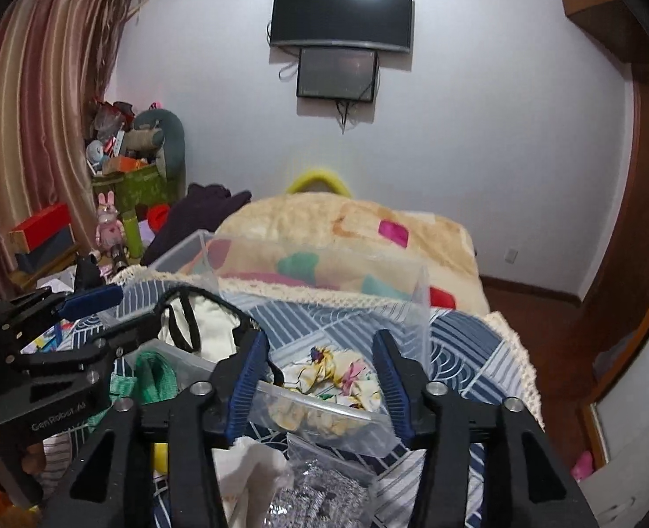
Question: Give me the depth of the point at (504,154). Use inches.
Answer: roughly 47.0 inches

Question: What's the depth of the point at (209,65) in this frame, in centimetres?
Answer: roughly 121.2 centimetres

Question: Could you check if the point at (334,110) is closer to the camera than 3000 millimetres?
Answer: yes

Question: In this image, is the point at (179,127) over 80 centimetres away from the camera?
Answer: yes

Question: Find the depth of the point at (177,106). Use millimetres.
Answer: roughly 1363 millimetres

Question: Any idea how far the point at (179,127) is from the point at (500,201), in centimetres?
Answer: roughly 199.6 centimetres

